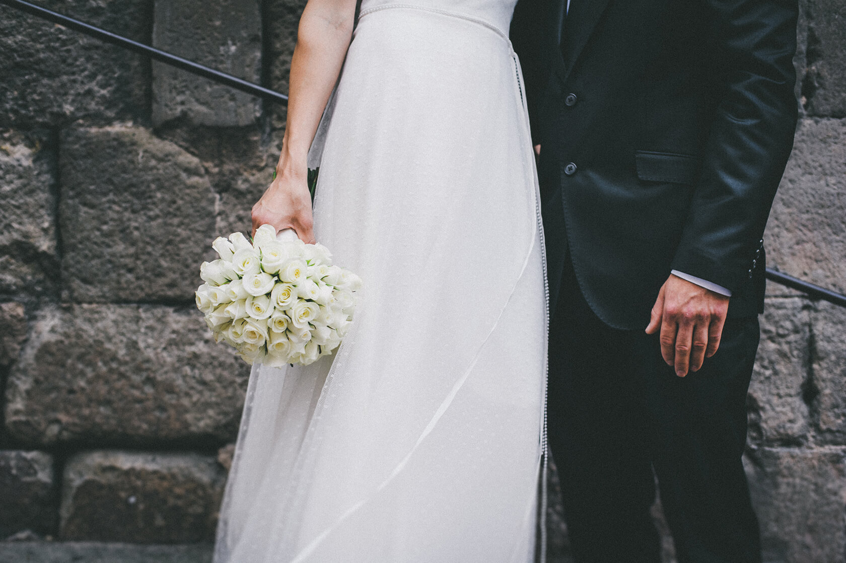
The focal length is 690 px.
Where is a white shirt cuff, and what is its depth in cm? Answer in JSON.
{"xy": [702, 283], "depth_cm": 120.0}
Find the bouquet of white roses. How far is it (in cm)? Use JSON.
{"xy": [277, 297], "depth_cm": 116.1}
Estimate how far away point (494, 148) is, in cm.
137.9
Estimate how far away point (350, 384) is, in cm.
124.4
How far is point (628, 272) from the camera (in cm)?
135.2
